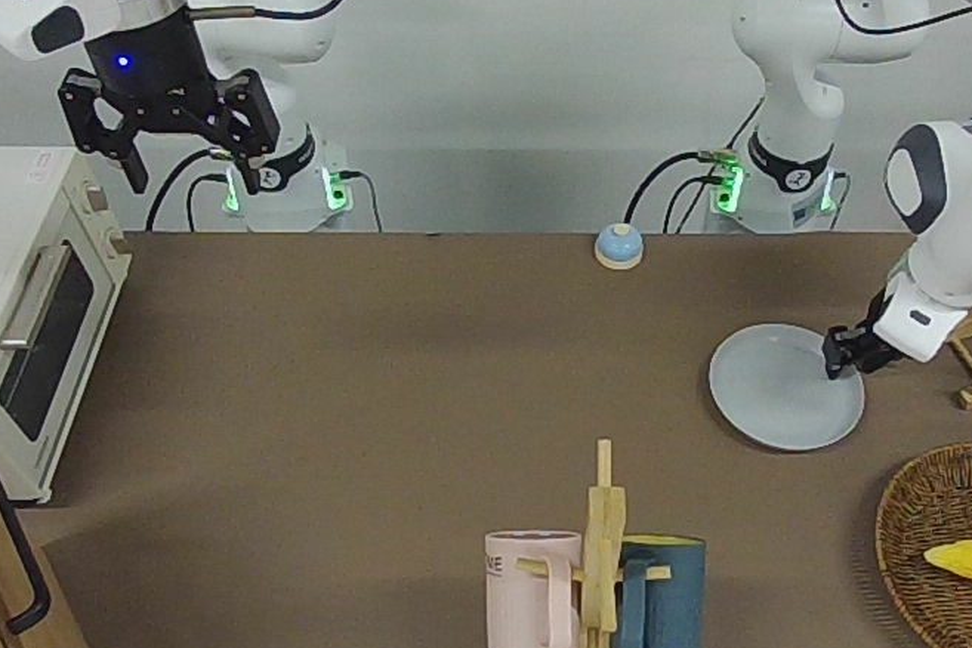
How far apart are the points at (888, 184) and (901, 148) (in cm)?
3.8
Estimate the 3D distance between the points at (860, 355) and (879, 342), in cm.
3.0
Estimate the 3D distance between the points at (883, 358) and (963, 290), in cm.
20.3
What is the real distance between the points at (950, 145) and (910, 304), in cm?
15.7
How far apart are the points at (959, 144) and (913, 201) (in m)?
0.065
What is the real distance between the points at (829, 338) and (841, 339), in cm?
1.4
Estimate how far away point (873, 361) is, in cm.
110.4
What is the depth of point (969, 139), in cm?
86.9
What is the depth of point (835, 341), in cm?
103.1
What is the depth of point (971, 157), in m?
0.849
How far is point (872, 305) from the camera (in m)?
1.007
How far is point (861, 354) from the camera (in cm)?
105.4
